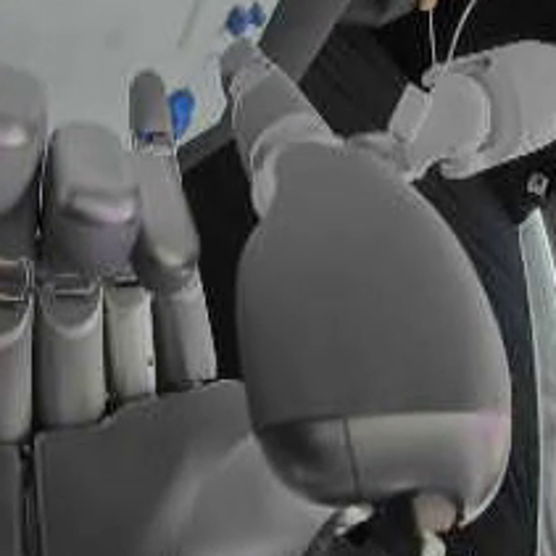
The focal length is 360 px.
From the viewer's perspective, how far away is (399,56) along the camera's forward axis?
2.588m

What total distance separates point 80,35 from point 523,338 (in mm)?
2584

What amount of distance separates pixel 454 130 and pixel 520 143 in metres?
0.080

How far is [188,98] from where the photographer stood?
0.336 meters

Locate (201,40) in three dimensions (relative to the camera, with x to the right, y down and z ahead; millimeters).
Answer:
(-68, -176, 292)

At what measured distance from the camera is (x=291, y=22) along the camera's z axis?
0.472 m

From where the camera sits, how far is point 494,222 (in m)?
2.454

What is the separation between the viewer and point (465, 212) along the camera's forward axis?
212.4cm

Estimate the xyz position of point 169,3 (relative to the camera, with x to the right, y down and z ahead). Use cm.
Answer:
(-7.6, -15.9, 21.6)

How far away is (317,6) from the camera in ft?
1.695

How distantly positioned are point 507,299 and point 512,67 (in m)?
2.161

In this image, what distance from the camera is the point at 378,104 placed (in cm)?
189.5

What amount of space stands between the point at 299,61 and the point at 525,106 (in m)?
0.482

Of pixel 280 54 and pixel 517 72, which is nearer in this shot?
pixel 517 72

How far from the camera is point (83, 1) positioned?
0.498ft

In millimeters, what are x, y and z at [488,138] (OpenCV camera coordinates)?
(240, -111, 352)

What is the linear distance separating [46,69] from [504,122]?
1.418 ft

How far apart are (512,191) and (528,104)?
10.205 ft

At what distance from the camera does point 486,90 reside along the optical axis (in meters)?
0.341
